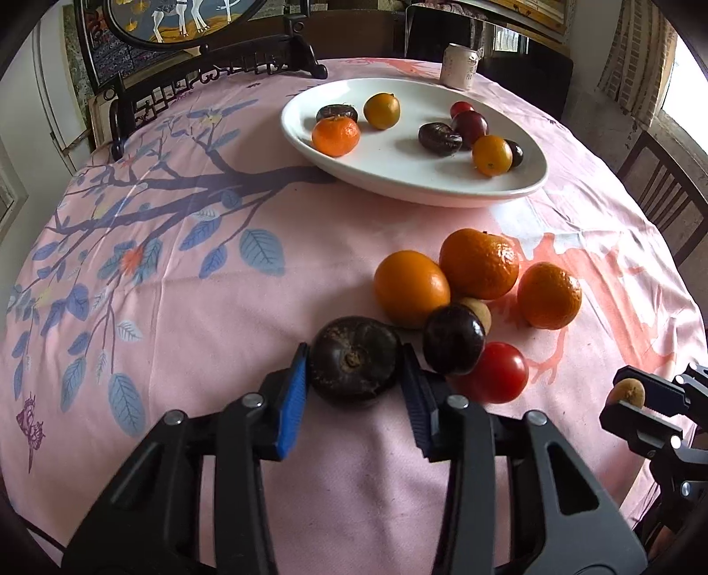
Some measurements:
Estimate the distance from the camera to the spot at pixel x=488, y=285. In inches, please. ~4.8 in
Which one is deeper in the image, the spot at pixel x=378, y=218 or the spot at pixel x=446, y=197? The spot at pixel x=378, y=218
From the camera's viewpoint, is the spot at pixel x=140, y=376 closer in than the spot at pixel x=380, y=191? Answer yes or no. Yes
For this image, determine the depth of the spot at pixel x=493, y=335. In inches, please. ~5.3 in
